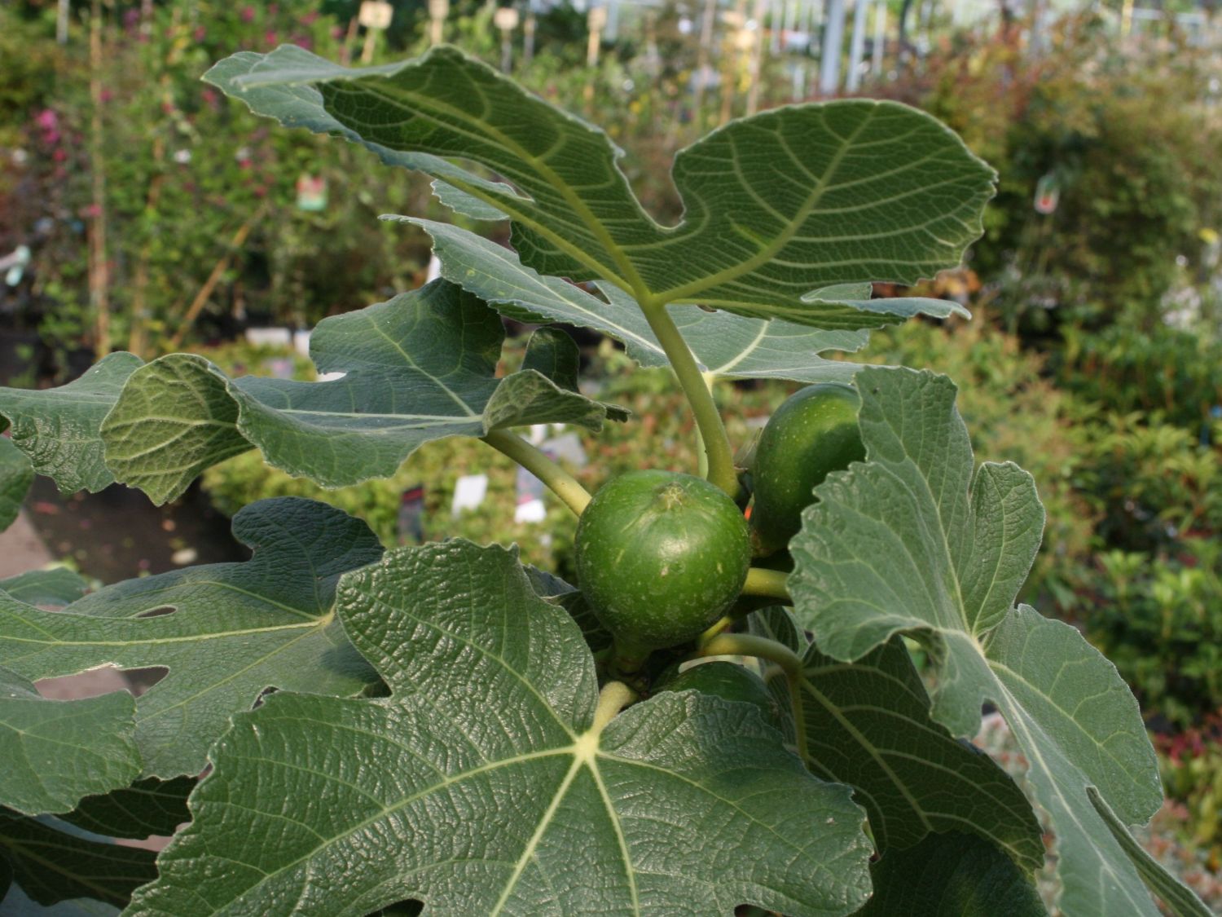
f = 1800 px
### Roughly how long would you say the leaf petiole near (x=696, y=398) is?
That's around 54 mm.

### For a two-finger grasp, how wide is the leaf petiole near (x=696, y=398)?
It measures about 6 mm.

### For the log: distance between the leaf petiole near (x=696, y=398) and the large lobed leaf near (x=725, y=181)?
About 59 mm apart.

